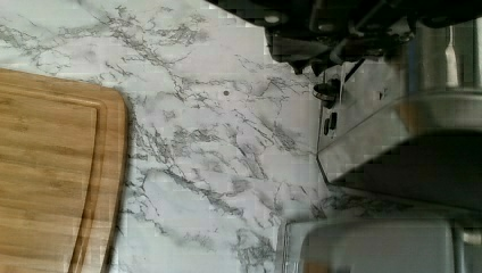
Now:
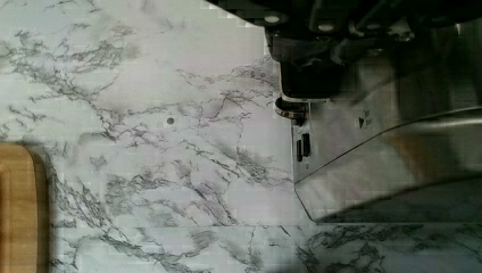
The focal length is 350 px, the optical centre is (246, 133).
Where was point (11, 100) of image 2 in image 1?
[107, 57]
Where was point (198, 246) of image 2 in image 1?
[236, 189]
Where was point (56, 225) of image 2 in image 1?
[132, 156]
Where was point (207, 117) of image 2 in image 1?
[254, 95]
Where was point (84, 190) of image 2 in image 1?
[156, 134]
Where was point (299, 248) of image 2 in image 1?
[313, 205]
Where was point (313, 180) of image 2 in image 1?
[335, 145]
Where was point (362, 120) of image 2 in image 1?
[381, 94]
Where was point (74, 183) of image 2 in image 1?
[149, 128]
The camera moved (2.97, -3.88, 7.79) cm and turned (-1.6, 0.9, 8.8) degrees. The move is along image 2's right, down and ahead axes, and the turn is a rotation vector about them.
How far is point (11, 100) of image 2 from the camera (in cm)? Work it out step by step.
Same point in image 1: (107, 57)
Lens distortion: small
With the camera's turn undone = (107, 57) rotated by (1.6, -0.9, -8.8) degrees = (89, 69)
Parallax in x = 89 - 11 = 78 px
Pixels from centre = 89 - 246 = -157 px
Depth = (focal length × move right - pixels from centre × move ahead) / parallax = (350 × 2.97 - (-157) × 7.79) / 78 = (1039.5 - (-1223.03)) / 78 = 2262.53 / 78 = 29.0 cm
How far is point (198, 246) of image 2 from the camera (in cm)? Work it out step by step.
Same point in image 1: (236, 189)
Lens distortion: small
With the camera's turn undone = (236, 189) rotated by (1.6, -0.9, -8.8) degrees = (238, 180)
Parallax in y = 180 - 246 = -66 px
Pixels from centre = 180 - 133 = 47 px
Depth = (focal length × move down - pixels from centre × move ahead) / parallax = (350 × (-3.88) - 47 × 7.79) / (-66) = (-1358 - 366.13) / (-66) = -1724.13 / (-66) = 26.1 cm
